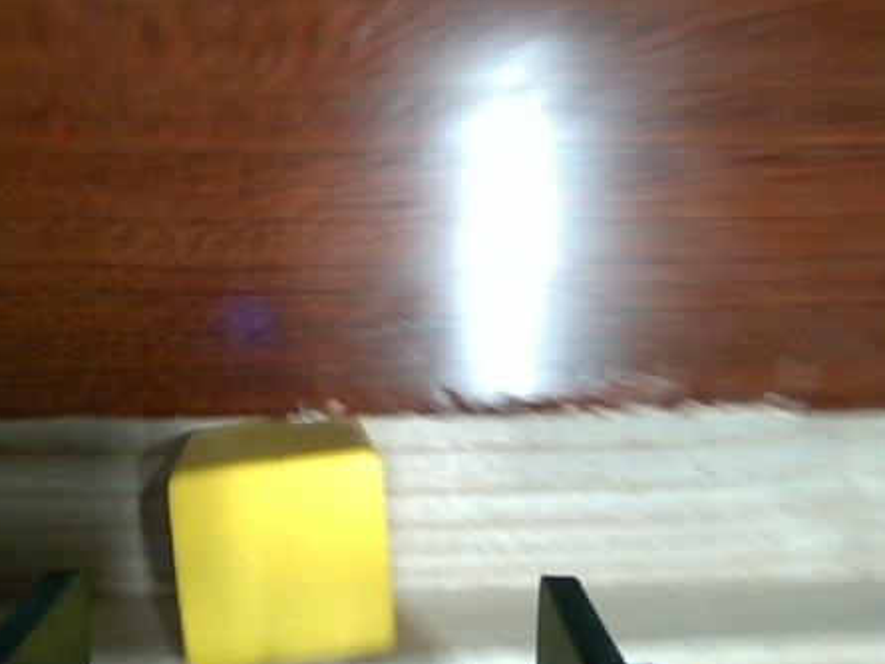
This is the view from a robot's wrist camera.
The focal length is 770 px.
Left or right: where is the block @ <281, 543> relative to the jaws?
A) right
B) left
B
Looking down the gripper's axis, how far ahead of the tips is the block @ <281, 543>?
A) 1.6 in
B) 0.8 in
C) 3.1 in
B
